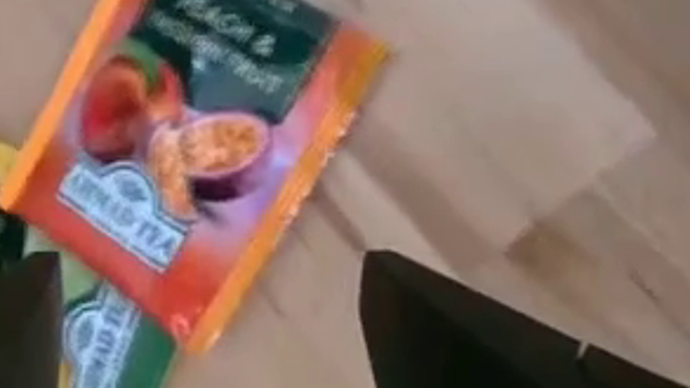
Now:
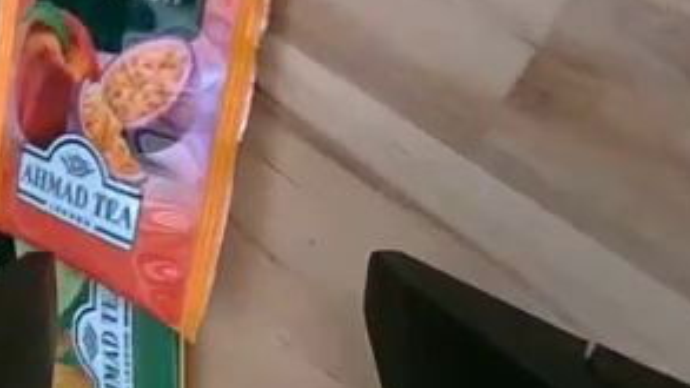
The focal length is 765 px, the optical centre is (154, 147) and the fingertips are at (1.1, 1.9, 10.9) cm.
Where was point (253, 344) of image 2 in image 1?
[238, 371]
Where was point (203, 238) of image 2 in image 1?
[233, 282]
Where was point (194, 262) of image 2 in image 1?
[218, 298]
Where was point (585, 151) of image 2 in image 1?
[546, 300]
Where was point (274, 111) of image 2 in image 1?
[318, 198]
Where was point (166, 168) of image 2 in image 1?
[217, 217]
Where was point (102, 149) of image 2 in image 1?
[161, 184]
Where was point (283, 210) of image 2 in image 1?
[299, 275]
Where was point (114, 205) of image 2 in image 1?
[158, 233]
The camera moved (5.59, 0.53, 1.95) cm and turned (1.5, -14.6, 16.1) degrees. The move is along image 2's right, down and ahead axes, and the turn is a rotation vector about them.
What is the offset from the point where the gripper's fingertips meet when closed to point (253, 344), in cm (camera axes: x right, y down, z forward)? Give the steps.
Same point in image 1: (238, 371)
Lens distortion: small
Without the rotation = (238, 371) rotated by (-1.5, 14.6, -16.1) degrees = (514, 347)
Disparity in x = 514 - 253 = 261 px
Pixels from centre = 514 - 154 = 360 px
Depth = (focal length · move right - pixels from centre · move ahead) / disparity = (765 · 5.59 - 360 · 1.95) / 261 = (4276.35 - 702) / 261 = 3574.35 / 261 = 13.7 cm
Right of the camera = (x - centre x) · depth / focal length = (253 - 154) · 13.7 / 765 = 1.8 cm
Down from the camera = (y - centre y) · depth / focal length = (344 - 147) · 13.7 / 765 = 3.5 cm
From the fingertips = (right, down, depth) - fingertips = (1.8, 3.5, 13.7) - (1.1, 1.9, 10.9) = (0.7, 1.6, 2.8) cm
If I closed now, would that point be between the fingertips? no
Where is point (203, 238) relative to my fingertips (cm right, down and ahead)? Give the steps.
Same point in image 1: (233, 282)
Lens distortion: small
Without the rotation = (233, 282) rotated by (-1.5, 14.6, -16.1) degrees = (479, 255)
Disparity in x = 479 - 203 = 276 px
Pixels from centre = 479 - 154 = 325 px
Depth = (focal length · move right - pixels from centre · move ahead) / disparity = (765 · 5.59 - 325 · 1.95) / 276 = (4276.35 - 633.75) / 276 = 3642.6 / 276 = 13.2 cm
Right of the camera = (x - centre x) · depth / focal length = (203 - 154) · 13.2 / 765 = 0.8 cm
Down from the camera = (y - centre y) · depth / focal length = (238 - 147) · 13.2 / 765 = 1.6 cm
From the fingertips = (right, down, depth) - fingertips = (0.8, 1.6, 13.2) - (1.1, 1.9, 10.9) = (-0.3, -0.3, 2.3) cm
If I closed now, would that point be between the fingertips? no
